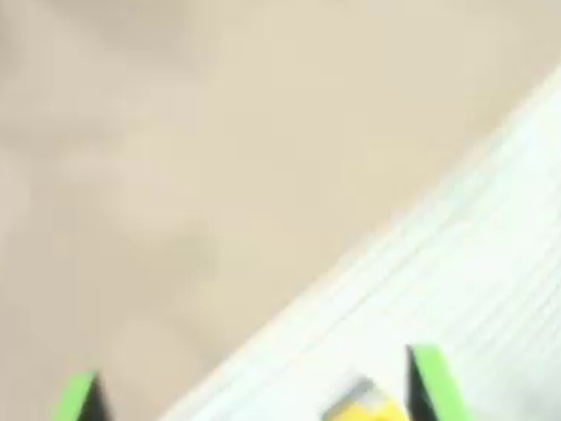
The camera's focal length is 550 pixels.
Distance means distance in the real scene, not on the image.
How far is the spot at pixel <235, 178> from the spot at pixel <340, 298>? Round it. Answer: Measured point to point, the spot at pixel <235, 178> and the spot at pixel <340, 298> are 25 cm apart.
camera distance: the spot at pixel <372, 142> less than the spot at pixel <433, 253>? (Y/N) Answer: Y
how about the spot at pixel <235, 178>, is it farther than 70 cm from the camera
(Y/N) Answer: N
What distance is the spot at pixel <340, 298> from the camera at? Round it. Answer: The depth of the spot at pixel <340, 298> is 61 cm.
